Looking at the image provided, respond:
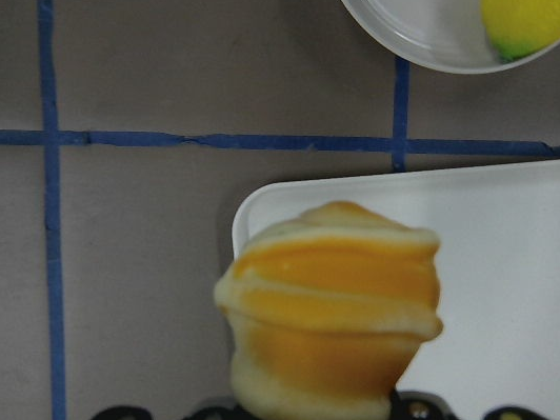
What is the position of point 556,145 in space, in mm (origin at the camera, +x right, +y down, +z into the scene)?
(196, -45, 342)

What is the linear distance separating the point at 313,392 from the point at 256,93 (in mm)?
245

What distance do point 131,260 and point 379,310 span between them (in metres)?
0.248

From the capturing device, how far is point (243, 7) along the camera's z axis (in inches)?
12.68

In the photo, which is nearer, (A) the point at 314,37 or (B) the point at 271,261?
(B) the point at 271,261

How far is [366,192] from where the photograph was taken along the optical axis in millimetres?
338

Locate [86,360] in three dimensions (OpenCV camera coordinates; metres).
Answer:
(-0.135, 0.106, 0.348)

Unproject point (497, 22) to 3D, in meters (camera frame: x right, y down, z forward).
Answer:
(0.135, -0.117, 0.300)

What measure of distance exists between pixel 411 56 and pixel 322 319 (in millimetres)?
230

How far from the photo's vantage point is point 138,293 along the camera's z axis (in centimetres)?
34.3

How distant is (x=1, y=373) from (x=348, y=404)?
31.8 centimetres

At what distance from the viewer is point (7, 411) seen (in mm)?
351

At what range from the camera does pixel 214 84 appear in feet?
1.075

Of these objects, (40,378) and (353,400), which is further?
(40,378)

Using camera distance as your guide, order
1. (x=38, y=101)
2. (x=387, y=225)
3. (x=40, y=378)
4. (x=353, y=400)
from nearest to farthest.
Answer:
(x=353, y=400) → (x=387, y=225) → (x=38, y=101) → (x=40, y=378)

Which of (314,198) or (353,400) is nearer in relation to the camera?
(353,400)

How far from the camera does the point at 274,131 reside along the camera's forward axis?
33.3 cm

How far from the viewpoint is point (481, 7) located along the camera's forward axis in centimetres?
31.4

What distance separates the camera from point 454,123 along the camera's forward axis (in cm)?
33.7

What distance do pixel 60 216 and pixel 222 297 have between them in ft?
0.765

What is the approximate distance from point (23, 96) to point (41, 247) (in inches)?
4.02

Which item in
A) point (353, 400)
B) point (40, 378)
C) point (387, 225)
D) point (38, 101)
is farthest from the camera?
point (40, 378)

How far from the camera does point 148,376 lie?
0.351 meters
